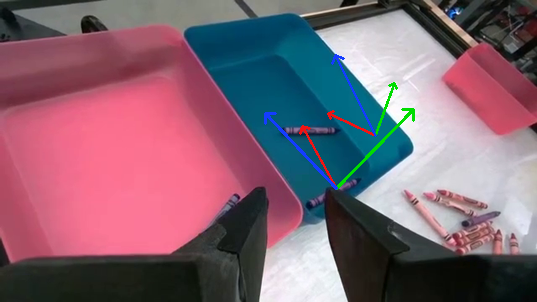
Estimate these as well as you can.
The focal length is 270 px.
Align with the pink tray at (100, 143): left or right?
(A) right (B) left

(B)

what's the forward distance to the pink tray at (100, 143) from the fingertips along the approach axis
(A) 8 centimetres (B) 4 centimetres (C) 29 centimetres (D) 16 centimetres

(D)

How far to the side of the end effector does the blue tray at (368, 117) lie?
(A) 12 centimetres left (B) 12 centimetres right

(B)

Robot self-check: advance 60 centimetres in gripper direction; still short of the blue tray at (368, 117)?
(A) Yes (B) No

(B)

